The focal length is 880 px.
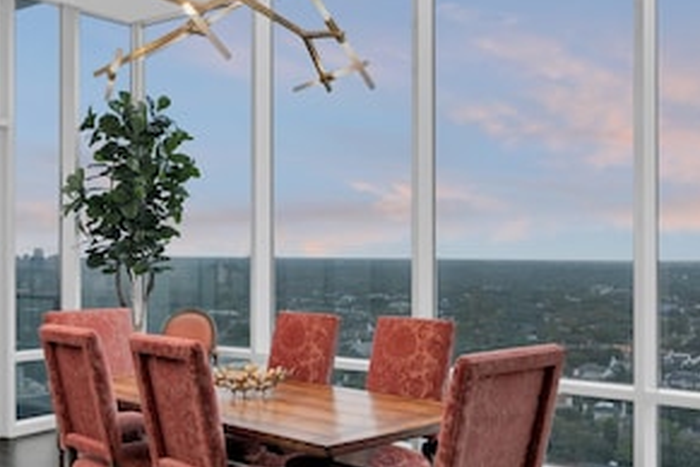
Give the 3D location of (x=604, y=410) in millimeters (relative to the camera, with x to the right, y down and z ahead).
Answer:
(1438, 1009, 5115)

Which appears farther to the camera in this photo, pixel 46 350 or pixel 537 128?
pixel 537 128

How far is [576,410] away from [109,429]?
2.85m

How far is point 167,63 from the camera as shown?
24.4 feet

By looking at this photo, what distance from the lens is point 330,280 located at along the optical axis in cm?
640

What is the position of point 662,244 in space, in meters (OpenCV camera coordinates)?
(1.70, 0.06, 4.96)

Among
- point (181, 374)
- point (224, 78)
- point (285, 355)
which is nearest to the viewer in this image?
point (181, 374)

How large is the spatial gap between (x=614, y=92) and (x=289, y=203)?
8.34 ft

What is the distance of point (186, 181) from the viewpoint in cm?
664

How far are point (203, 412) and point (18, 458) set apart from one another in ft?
10.9

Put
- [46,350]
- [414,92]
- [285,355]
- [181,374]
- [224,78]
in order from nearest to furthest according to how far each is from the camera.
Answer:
[181,374]
[46,350]
[285,355]
[414,92]
[224,78]

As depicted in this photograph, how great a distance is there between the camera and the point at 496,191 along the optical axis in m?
5.60

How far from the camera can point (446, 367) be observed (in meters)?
4.17

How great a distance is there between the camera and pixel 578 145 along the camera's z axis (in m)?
5.33

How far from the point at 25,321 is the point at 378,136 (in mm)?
3060

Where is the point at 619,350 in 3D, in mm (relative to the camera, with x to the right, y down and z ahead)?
(1509, 662, 5092)

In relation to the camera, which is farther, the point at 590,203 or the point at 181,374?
the point at 590,203

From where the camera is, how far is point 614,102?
17.0 feet

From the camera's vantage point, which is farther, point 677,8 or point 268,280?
point 268,280

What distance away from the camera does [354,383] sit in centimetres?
602

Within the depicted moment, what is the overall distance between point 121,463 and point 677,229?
3167mm

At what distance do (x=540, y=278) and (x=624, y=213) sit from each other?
2.13ft

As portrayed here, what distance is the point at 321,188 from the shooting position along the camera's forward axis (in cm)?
651
